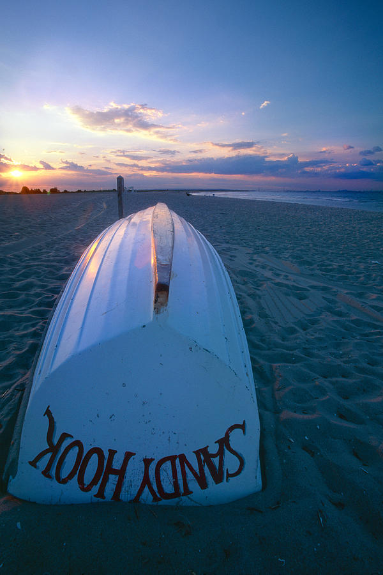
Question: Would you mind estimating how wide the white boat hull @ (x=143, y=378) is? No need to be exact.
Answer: roughly 1.4 metres

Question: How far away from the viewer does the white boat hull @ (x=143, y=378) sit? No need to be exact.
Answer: roughly 1.9 metres

